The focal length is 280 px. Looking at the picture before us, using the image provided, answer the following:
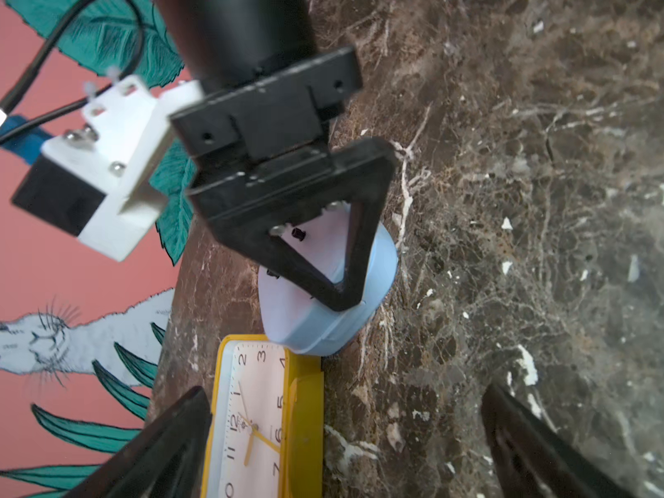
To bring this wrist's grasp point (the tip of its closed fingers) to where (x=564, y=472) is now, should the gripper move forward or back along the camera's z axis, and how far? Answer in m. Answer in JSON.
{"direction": "back", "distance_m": 0.036}

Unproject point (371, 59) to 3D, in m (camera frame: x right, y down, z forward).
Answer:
(0.044, -0.199, 0.307)

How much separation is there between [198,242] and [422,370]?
0.370 metres

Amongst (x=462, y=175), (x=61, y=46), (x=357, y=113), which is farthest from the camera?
(x=61, y=46)

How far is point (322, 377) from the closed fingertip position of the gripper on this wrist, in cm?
16.2

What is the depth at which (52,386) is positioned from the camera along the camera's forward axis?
370mm

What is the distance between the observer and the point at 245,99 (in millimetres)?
88

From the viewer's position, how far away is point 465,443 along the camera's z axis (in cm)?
17.8

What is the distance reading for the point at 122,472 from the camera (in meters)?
0.065

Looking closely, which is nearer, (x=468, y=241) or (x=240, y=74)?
(x=240, y=74)

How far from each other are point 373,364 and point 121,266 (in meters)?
0.408

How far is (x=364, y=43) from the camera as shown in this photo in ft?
1.047

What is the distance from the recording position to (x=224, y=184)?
8.4cm

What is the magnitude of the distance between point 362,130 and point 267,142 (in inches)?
8.67

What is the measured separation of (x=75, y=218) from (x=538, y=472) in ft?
0.590

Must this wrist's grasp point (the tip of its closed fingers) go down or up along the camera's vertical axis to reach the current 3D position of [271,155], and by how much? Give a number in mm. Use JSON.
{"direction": "up", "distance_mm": 78}

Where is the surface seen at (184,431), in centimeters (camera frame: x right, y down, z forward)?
(-4.3, 5.0, 8.4)

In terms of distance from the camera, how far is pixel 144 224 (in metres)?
0.130

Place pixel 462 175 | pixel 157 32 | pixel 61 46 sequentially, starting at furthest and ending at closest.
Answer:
pixel 157 32, pixel 61 46, pixel 462 175

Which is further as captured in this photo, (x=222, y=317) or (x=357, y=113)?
(x=222, y=317)

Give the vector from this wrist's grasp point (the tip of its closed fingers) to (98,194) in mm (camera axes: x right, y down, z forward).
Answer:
(-100, -69, 22)

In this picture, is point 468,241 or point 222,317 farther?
point 222,317

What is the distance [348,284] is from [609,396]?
0.152 metres

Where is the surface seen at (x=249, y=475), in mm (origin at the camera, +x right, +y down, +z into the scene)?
(-68, 176, 240)

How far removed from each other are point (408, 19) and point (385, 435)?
0.368 metres

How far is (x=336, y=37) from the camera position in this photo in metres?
0.352

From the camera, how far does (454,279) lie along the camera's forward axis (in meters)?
0.204
